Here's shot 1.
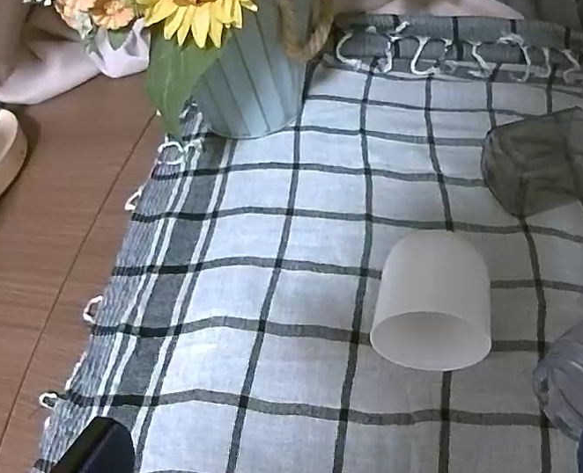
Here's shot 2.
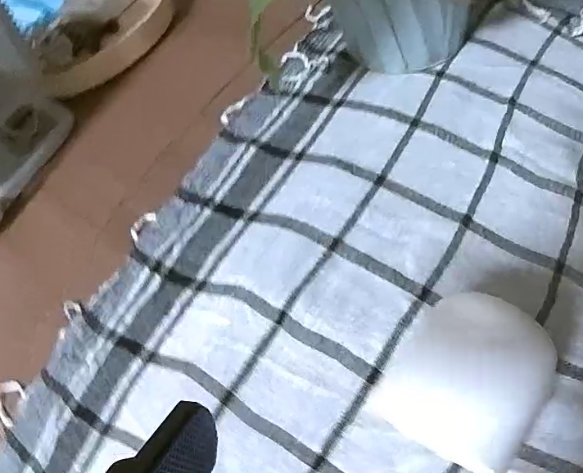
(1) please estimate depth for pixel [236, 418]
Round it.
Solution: 26 centimetres.
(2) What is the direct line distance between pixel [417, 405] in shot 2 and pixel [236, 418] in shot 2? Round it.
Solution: 12 centimetres.
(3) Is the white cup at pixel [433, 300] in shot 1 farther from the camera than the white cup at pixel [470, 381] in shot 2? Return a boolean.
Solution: True
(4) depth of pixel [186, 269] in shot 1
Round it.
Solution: 39 centimetres.
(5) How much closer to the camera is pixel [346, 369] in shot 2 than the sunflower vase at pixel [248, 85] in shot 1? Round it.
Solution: 19 centimetres.
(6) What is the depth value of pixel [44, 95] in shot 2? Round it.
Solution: 48 centimetres.
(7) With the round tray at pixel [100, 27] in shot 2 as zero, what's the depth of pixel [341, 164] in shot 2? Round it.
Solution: -13 centimetres.
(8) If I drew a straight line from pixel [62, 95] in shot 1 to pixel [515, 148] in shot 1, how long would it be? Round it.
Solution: 53 centimetres.
